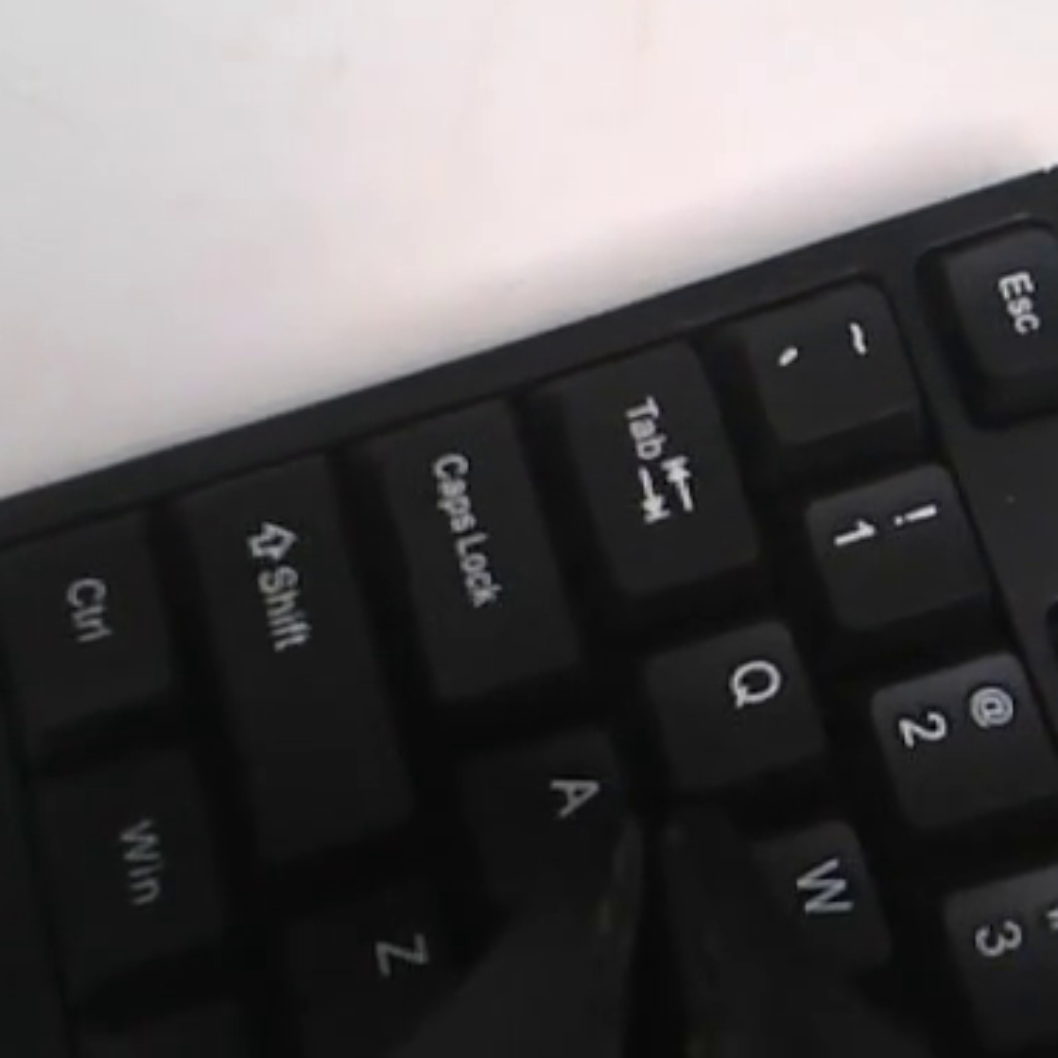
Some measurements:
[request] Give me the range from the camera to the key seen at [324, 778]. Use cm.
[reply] 13.0cm
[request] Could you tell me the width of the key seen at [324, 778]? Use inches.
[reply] 0.6in
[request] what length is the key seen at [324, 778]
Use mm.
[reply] 37mm
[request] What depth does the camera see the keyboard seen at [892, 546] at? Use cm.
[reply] 13.1cm
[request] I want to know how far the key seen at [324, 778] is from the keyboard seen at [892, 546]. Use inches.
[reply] 2.2in
